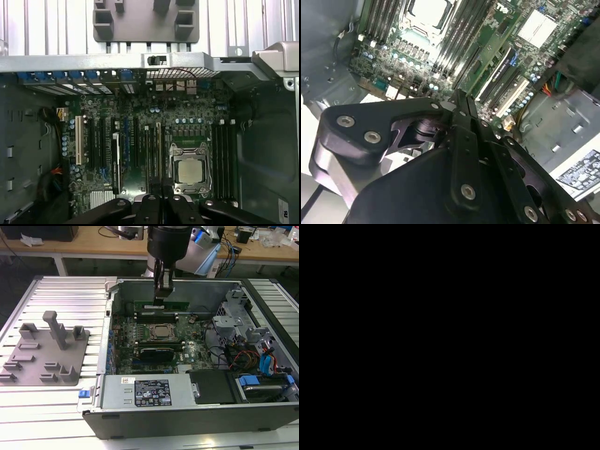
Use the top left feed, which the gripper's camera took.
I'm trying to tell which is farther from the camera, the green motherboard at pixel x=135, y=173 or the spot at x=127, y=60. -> The green motherboard at pixel x=135, y=173
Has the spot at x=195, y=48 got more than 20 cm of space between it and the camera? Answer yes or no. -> Yes
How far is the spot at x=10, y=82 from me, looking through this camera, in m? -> 0.218 m
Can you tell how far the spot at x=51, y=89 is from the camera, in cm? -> 26.3 cm
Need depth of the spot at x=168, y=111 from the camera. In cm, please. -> 34.4 cm
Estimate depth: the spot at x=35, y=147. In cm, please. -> 26.7 cm
